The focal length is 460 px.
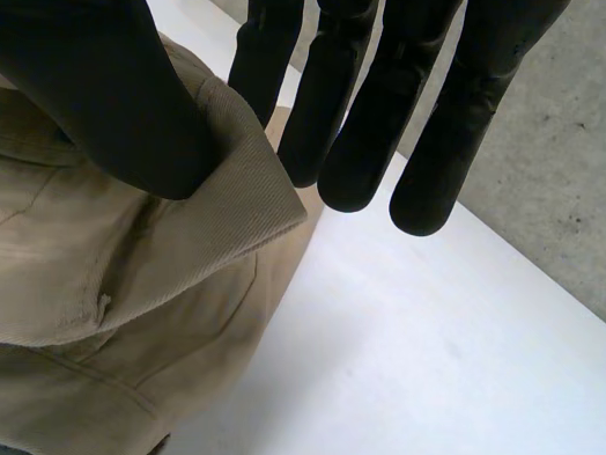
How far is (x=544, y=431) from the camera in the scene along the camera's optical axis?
321mm

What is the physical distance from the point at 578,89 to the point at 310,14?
0.41 meters

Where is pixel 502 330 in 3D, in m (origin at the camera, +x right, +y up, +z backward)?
(0.176, -0.091, -0.411)

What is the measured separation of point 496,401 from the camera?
319 mm

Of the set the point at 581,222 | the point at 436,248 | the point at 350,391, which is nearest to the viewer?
the point at 350,391

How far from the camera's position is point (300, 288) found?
29.5cm

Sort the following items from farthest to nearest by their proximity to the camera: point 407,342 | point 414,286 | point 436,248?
point 436,248
point 414,286
point 407,342

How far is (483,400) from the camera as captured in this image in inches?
12.29

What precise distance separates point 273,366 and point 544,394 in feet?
0.81

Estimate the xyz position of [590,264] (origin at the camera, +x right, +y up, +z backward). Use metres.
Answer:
(0.362, -0.047, -0.590)

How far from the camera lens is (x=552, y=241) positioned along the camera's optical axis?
0.61 metres

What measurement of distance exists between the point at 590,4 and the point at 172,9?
21.65 inches

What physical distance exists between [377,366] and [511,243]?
0.43 m

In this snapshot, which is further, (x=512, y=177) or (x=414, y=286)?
(x=512, y=177)

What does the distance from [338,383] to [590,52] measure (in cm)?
53.2

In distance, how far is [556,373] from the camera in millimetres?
402

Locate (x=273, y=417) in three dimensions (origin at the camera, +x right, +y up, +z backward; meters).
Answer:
(-0.014, -0.088, -0.210)

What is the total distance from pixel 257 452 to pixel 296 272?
131 millimetres

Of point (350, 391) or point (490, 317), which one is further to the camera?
point (490, 317)

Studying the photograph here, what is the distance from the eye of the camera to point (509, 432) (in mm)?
299

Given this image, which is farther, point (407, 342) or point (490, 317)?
point (490, 317)

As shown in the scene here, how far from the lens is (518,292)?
1.660ft

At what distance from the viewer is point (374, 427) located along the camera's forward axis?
9.40 inches
